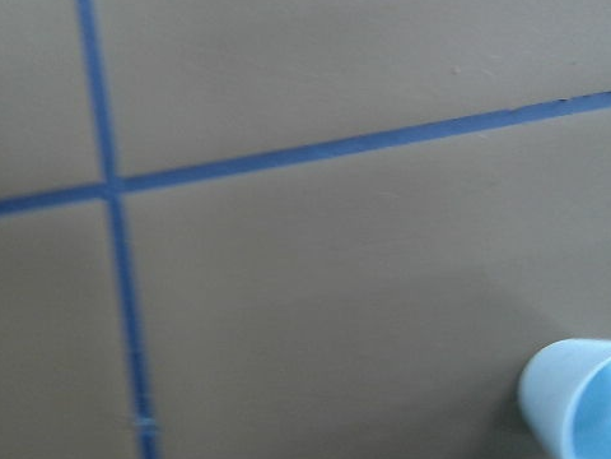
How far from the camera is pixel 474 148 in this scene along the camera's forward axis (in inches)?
13.45

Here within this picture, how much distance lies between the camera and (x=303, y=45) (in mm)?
346

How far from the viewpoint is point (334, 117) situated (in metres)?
0.344

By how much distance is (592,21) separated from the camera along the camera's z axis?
34.4cm

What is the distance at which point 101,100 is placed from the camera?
345 mm

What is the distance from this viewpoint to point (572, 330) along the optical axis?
13.20 inches

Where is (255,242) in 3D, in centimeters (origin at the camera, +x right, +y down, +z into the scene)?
(-2.9, 0.8, 34.0)

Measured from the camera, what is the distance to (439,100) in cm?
34.3

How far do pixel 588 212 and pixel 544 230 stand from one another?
2.8cm

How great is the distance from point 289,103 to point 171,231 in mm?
100

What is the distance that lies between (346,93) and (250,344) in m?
0.155

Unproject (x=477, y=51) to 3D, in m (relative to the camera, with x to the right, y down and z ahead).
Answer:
(0.101, -0.104, 0.344)

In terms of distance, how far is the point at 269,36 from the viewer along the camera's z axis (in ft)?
1.136

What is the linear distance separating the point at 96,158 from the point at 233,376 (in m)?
0.148

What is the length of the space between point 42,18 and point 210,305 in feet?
0.638

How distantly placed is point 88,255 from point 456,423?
0.751ft

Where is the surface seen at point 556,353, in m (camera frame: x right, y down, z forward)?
(0.133, 0.066, 0.310)

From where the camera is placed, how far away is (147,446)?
334 millimetres
